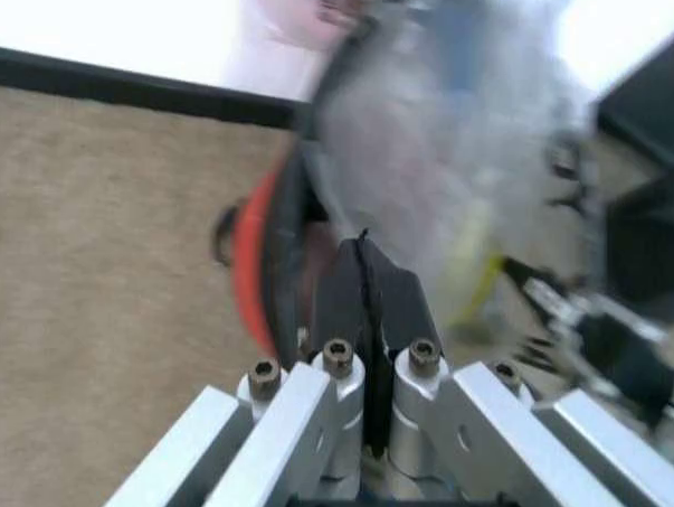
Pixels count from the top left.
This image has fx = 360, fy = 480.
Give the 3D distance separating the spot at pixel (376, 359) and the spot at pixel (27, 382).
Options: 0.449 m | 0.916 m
0.449 m

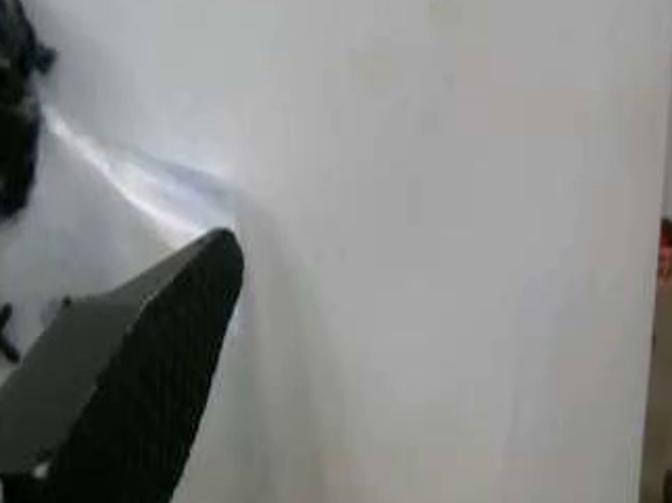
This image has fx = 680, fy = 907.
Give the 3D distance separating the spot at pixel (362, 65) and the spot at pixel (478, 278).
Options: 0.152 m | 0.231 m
0.152 m

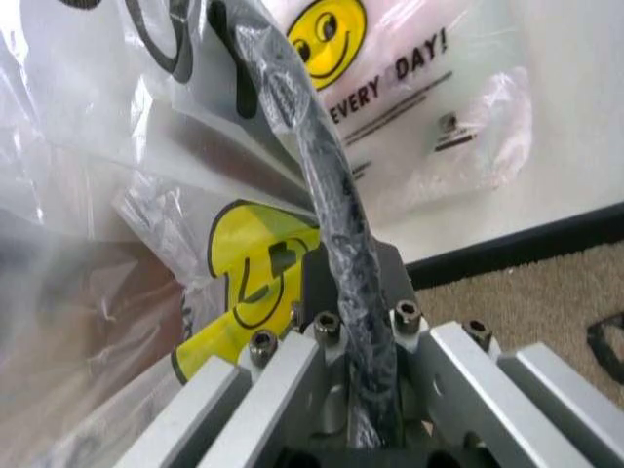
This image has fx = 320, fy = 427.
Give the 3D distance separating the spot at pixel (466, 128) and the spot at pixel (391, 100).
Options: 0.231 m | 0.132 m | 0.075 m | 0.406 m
0.075 m

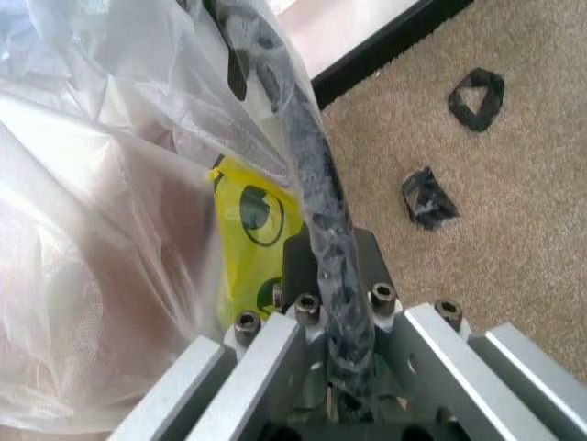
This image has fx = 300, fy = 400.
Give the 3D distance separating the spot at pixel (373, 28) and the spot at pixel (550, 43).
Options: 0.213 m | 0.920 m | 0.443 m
0.213 m

